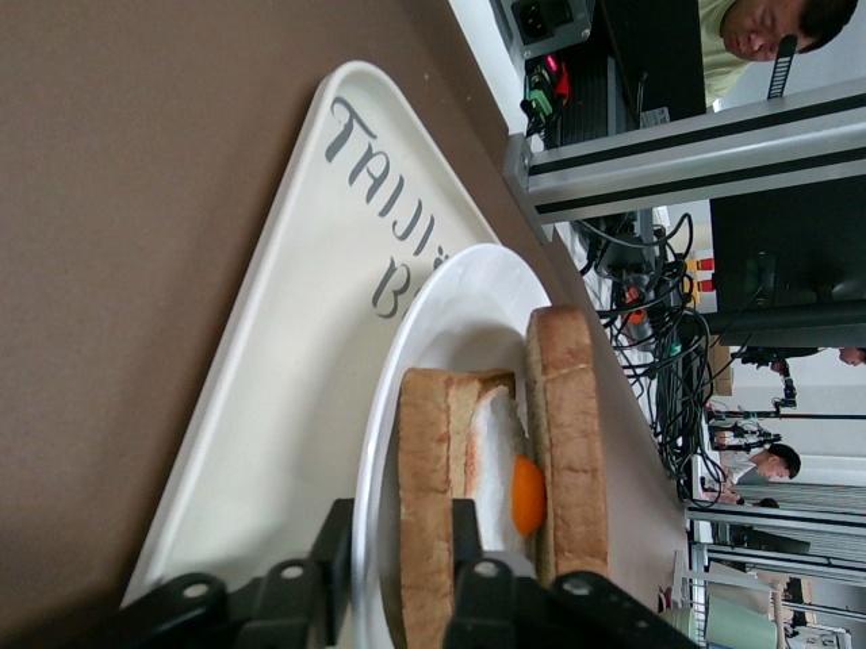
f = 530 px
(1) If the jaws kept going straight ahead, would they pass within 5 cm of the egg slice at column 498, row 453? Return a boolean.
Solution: true
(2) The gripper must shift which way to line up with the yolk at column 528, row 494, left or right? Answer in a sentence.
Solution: To bring the tool in line with the yolk at column 528, row 494, nudge it right.
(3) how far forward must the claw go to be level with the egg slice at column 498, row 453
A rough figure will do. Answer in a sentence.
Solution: To be level with the egg slice at column 498, row 453, the gripper must still advance 4 cm.
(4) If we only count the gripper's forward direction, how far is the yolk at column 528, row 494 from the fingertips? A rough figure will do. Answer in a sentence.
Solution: In the gripper's forward direction, the gap from the tips to the yolk at column 528, row 494 measures 4 cm.
